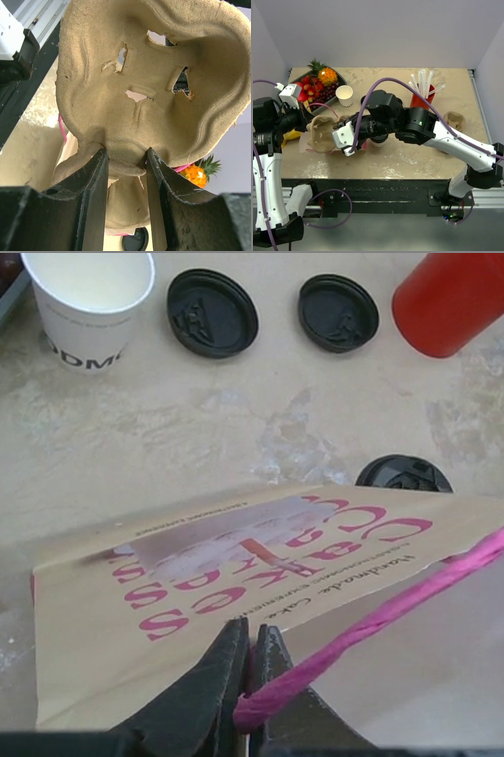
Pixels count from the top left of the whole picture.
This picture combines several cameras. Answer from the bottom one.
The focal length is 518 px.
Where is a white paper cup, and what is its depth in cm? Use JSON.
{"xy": [89, 281], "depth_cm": 36.0}
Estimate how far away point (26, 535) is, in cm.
40.6
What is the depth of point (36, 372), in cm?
43.5
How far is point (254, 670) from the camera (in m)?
0.105
